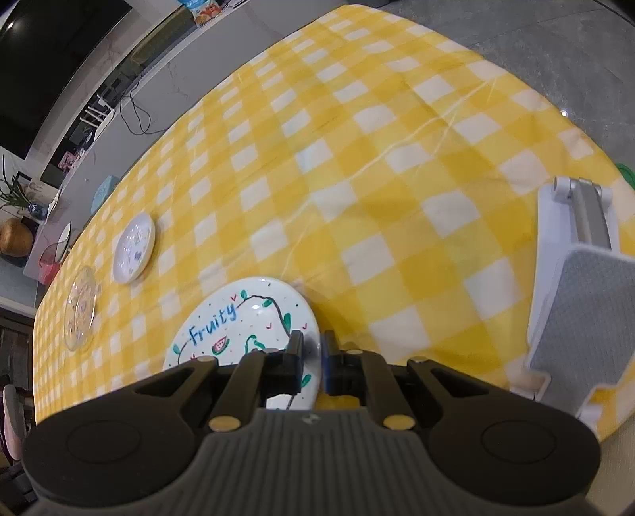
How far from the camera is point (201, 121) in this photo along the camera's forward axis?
0.375 metres

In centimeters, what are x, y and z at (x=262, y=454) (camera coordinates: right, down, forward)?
(-0.9, 3.4, 4.7)

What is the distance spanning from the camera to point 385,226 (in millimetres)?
195

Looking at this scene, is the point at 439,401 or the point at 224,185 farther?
the point at 224,185

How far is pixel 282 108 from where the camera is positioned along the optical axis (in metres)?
0.294

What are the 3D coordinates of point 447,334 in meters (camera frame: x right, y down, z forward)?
(0.077, 0.038, 0.155)

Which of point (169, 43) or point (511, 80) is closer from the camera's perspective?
point (511, 80)

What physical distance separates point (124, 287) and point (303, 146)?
0.936 feet

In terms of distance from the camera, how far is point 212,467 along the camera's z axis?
42 millimetres

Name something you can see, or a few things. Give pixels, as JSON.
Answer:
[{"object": "white-and-grey rack", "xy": [576, 286]}]

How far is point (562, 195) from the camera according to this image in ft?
0.430

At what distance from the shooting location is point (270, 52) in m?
0.370

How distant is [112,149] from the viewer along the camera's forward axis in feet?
4.406

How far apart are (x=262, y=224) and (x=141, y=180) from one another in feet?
1.005

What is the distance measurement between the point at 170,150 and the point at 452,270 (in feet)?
1.375

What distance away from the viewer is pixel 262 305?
0.183 m

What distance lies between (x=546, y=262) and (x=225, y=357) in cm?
20.8

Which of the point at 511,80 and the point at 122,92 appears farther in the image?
the point at 122,92
